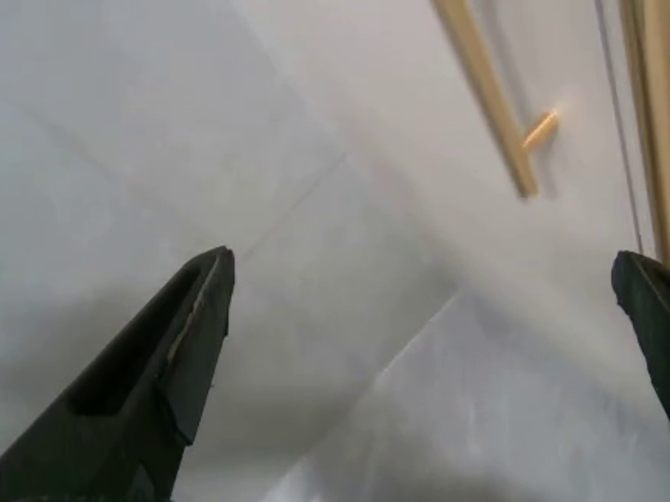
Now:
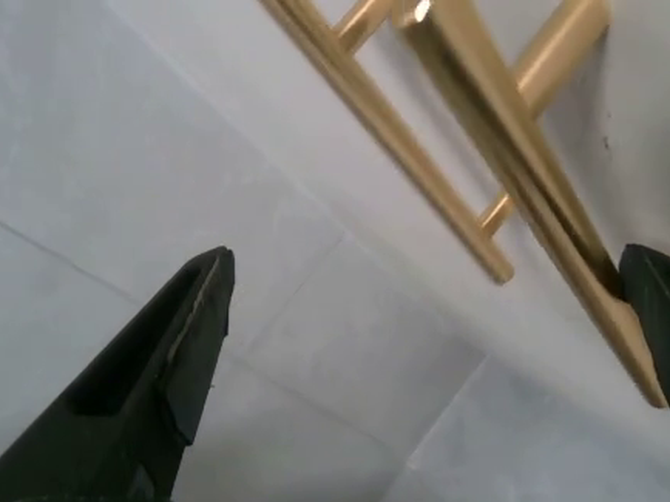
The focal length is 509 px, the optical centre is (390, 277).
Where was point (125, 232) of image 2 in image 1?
[143, 128]
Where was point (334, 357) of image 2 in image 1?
[323, 273]
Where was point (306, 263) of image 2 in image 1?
[308, 180]
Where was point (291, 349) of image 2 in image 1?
[284, 261]
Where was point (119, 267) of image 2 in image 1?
[133, 163]
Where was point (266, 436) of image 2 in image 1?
[253, 340]
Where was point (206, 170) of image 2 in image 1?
[224, 77]
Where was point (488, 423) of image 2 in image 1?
[455, 350]
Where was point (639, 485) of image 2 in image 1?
[583, 410]
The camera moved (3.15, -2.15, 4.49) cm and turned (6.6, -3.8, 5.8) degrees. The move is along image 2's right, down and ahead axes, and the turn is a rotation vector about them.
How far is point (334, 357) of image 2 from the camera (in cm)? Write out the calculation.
Same point in image 1: (323, 273)
Lens distortion: small
Corrected for the turn = (323, 273) rotated by (-6.6, 3.8, -5.8) degrees = (360, 337)
Shift in x = 360 − 334 = 26 px
Pixels from centre = 360 − 390 = -30 px
Depth = (focal length × move right − pixels from centre × move ahead) / shift = (509 × 3.15 − (-30) × 4.49) / 26 = (1603.35 − (-134.7)) / 26 = 1738.05 / 26 = 66.8 cm
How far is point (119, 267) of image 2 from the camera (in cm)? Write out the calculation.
Same point in image 1: (133, 163)
Lens distortion: small
Corrected for the turn = (133, 163) rotated by (-6.6, 3.8, -5.8) degrees = (171, 249)
Shift in x = 171 − 119 = 52 px
Pixels from centre = 171 − 390 = -219 px
Depth = (focal length × move right − pixels from centre × move ahead) / shift = (509 × 3.15 − (-219) × 4.49) / 52 = (1603.35 − (-983.31)) / 52 = 2586.66 / 52 = 49.7 cm
